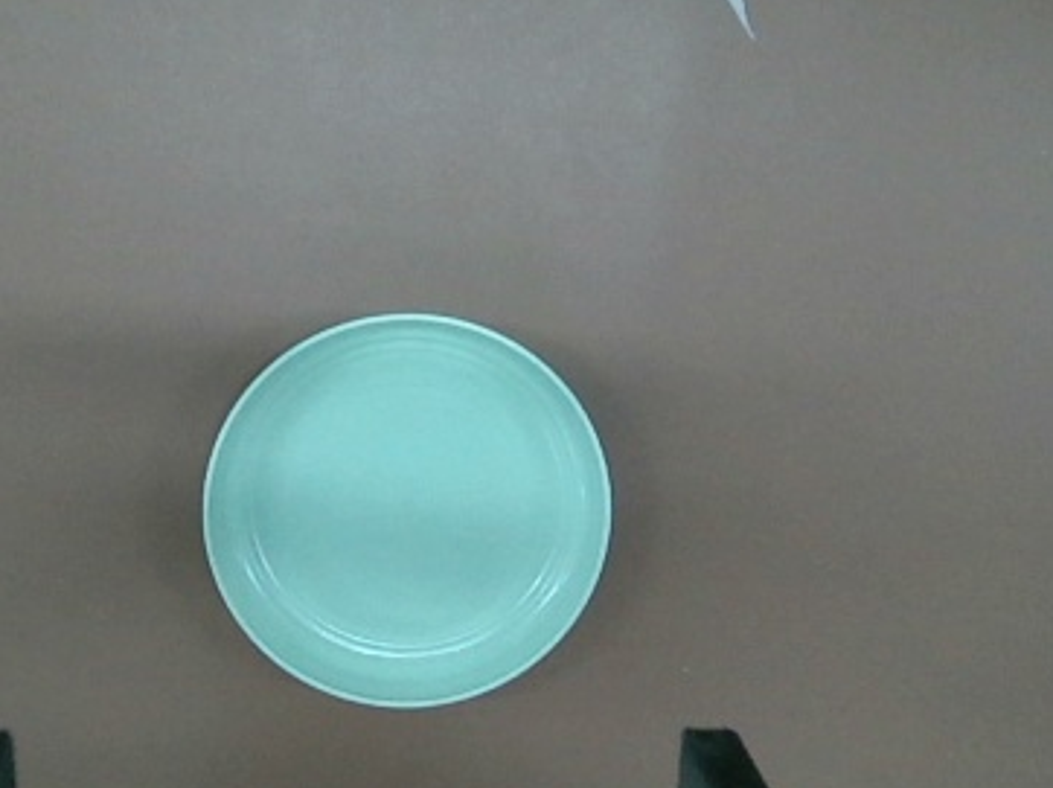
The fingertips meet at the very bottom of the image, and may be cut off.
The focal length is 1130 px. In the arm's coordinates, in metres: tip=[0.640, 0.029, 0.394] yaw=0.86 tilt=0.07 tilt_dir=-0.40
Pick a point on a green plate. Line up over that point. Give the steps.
Green plate: pixel (408, 504)
Going straight down, the gripper lands at: (383, 336)
Error right in the image ≈ 0.010 m
Error up in the image ≈ -0.087 m
Image right, in the arm's axes = (cos(yaw), sin(yaw)) = (cos(0.86), sin(0.86)) = (0.652, 0.758)
Image up, in the arm's axes = (-sin(yaw), cos(yaw)) = (-0.758, 0.652)
Move = error right × image right + error up × image up = 0.010 × (0.652, 0.758) + (-0.087) × (-0.758, 0.652) = (0.072, -0.049) m
Target = tip + move = (0.640, 0.029) + (0.072, -0.049) = (0.712, -0.020) m
Distance to move = √(0.072² + (-0.049)²) = 0.087 m
Lined up already (within 0.02 m)? 0.087 ≥ 0.02, so no
